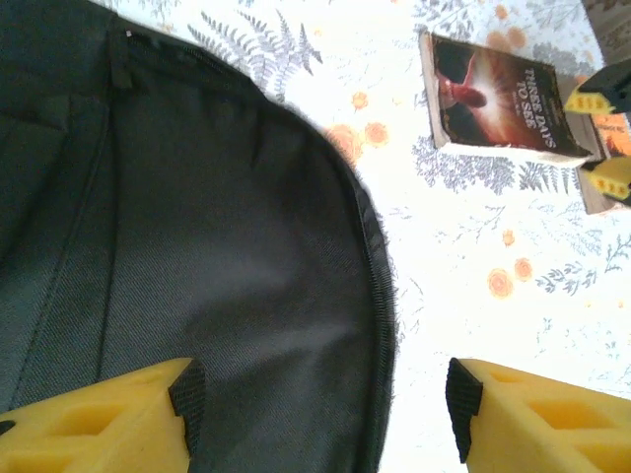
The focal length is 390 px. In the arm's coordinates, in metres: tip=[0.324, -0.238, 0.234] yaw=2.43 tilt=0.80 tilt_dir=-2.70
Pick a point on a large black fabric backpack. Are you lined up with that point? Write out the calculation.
Large black fabric backpack: pixel (182, 221)
Spot straight below the gripper: (234, 356)
Offset right in the image: about -0.032 m
Offset up in the image: about 0.075 m
Image right, in the arm's axes = (cos(yaw), sin(yaw)) = (cos(2.43), sin(2.43)) = (-0.757, 0.653)
Image up, in the arm's axes = (-sin(yaw), cos(yaw)) = (-0.653, -0.757)
Move = offset right * image right + offset up * image up = -0.032 * (-0.757, 0.653) + 0.075 * (-0.653, -0.757) = (-0.025, -0.078) m
Goal = tip + move = (0.324, -0.238) + (-0.025, -0.078) = (0.299, -0.316) m
Length of the move = sqrt((-0.025)^2 + (-0.078)^2) = 0.082 m
Lined up (within 0.02 m)? 0.082 >= 0.02, so no
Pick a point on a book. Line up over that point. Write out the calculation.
Book: pixel (496, 101)
Spot straight below the gripper: (234, 356)
Offset right in the image: about 0.299 m
Offset up in the image: about 0.275 m
Image right, in the arm's axes = (cos(yaw), sin(yaw)) = (cos(2.43), sin(2.43)) = (-0.757, 0.653)
Image up, in the arm's axes = (-sin(yaw), cos(yaw)) = (-0.653, -0.757)
Move = offset right * image right + offset up * image up = 0.299 * (-0.757, 0.653) + 0.275 * (-0.653, -0.757) = (-0.406, -0.013) m
Goal = tip + move = (0.324, -0.238) + (-0.406, -0.013) = (-0.082, -0.251) m
Length of the move = sqrt((-0.406)^2 + (-0.013)^2) = 0.406 m
Lined up already (within 0.02 m)? 0.406 >= 0.02, so no
